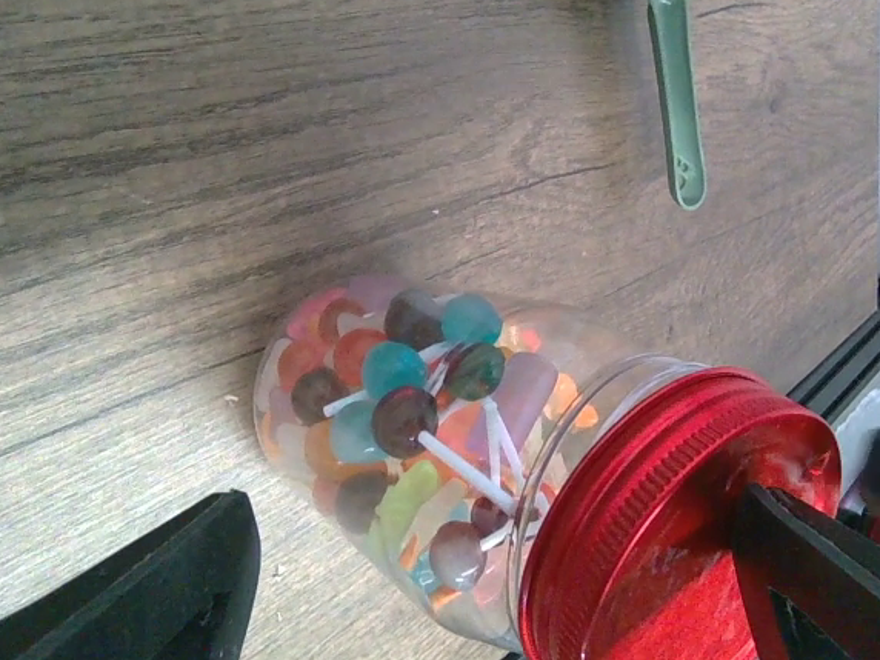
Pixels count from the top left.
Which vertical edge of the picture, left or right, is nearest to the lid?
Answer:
Right.
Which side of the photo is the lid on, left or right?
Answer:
Right.
